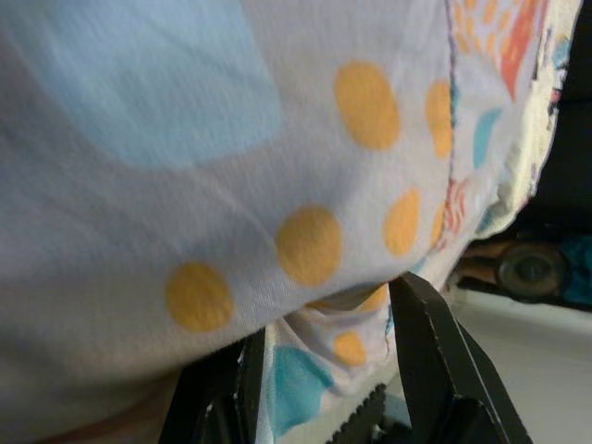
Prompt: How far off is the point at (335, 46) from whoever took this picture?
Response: 6.0 centimetres.

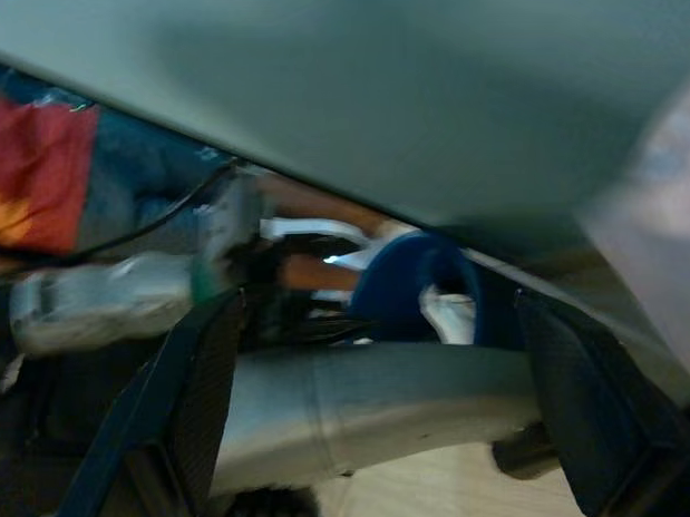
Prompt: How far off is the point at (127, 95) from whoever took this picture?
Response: 41.3 centimetres.

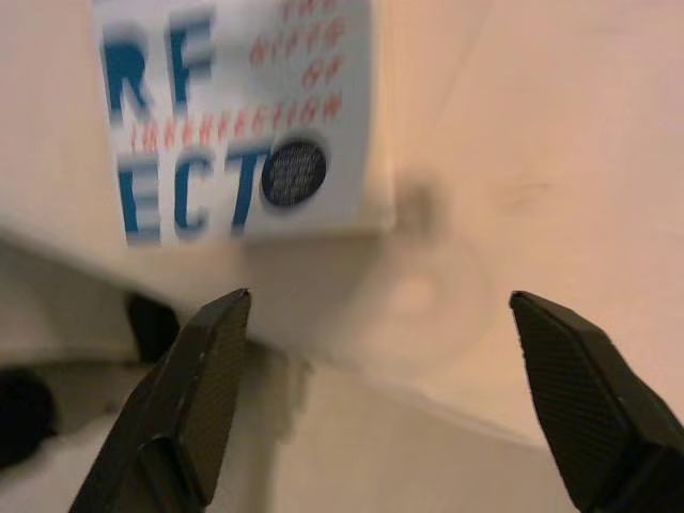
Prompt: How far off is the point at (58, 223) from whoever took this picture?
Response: 20.2 centimetres.

